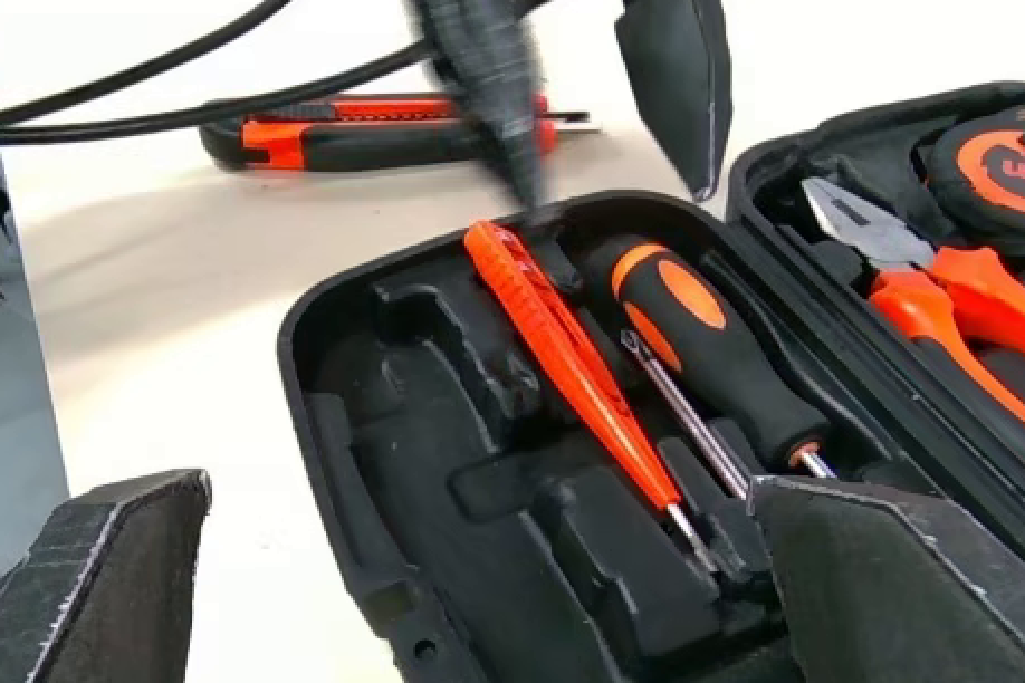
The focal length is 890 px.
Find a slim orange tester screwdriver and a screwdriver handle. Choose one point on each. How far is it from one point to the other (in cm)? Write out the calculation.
Slim orange tester screwdriver: pixel (510, 271), depth ≈ 24.8 cm
Screwdriver handle: pixel (693, 331), depth ≈ 24.3 cm
Offset across the image ≈ 5.3 cm
Depth offset = 24.8 − 24.3 = 0.5 cm
Straight-line distance = √(offset across the image² + depth offset²) = √(5.3² + 0.5²) = 5.3 cm
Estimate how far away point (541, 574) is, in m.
0.220
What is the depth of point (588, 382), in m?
0.229
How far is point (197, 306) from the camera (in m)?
0.294
